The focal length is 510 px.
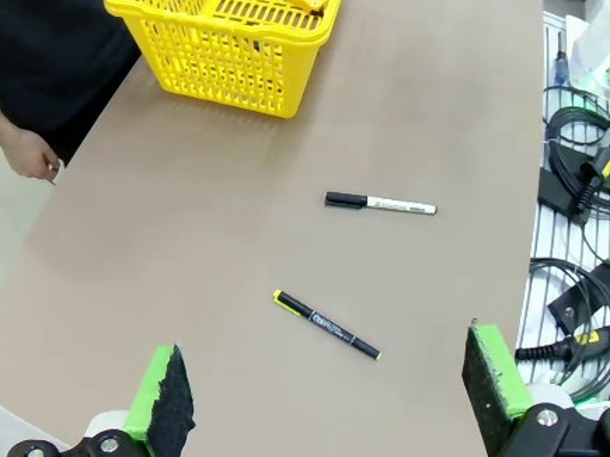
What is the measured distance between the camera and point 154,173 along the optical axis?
2.013 feet

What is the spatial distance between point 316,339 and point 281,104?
0.286 m

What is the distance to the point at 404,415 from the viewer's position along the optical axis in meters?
0.512

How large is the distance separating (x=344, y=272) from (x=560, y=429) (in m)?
0.485

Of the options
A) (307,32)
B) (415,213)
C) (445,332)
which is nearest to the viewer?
(307,32)

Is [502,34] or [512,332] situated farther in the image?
[502,34]

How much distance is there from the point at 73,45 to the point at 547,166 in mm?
822

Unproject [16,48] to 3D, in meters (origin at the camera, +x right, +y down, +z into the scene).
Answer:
(-0.421, -0.257, 0.623)

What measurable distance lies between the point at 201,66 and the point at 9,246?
1.280 m

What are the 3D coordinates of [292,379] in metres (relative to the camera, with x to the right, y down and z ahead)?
(-0.013, 0.160, 0.523)

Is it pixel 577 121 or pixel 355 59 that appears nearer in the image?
pixel 355 59

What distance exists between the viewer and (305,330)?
546 mm

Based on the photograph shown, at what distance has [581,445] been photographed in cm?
9.1

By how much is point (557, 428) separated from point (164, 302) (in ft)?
1.653

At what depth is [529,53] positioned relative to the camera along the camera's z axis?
74.7 cm

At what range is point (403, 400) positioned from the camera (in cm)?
51.9

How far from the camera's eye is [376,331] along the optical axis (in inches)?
21.66

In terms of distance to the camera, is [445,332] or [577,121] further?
[577,121]

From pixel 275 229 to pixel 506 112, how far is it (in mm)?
383

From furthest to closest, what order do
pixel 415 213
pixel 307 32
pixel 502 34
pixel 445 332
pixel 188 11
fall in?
pixel 502 34 > pixel 188 11 > pixel 415 213 > pixel 445 332 > pixel 307 32

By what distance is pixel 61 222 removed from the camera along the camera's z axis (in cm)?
57.8

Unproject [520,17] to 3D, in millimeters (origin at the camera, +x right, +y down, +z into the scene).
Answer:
(384, -365, 786)

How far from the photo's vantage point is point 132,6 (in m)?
0.481
